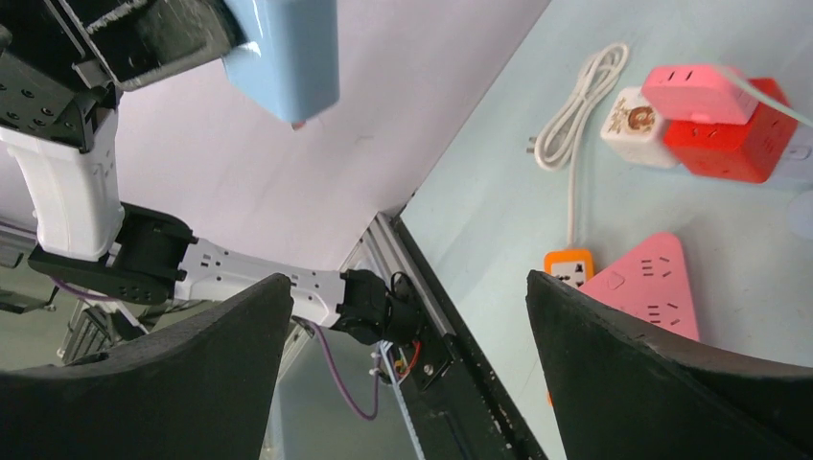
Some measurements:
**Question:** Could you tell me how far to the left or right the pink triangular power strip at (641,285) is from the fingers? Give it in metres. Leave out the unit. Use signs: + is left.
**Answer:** -0.202

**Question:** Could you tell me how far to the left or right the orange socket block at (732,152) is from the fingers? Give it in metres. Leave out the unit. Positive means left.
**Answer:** -0.237

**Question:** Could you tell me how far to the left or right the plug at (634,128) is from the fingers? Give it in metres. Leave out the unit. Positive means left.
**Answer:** -0.202

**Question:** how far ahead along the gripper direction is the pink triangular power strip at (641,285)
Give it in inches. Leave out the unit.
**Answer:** 4.3

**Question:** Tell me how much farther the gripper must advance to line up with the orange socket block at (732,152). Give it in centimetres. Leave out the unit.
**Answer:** 15.3

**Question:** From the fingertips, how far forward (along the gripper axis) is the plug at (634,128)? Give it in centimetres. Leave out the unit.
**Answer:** 22.3

